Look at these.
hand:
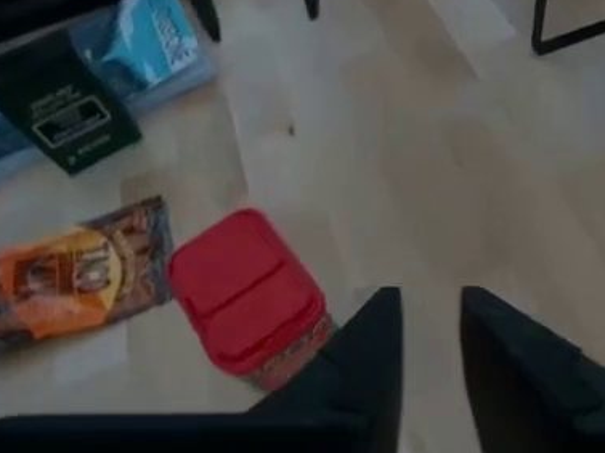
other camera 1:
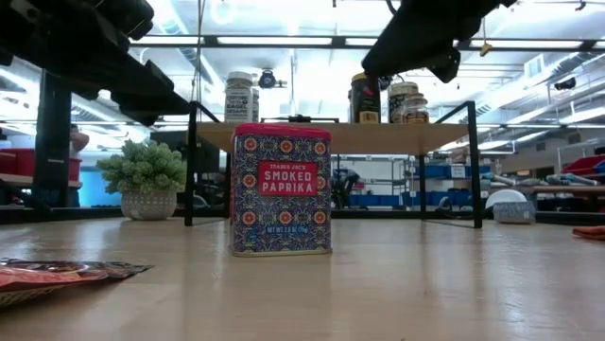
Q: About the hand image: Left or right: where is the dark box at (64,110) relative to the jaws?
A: left
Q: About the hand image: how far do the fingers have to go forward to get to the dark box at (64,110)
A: approximately 24.4 cm
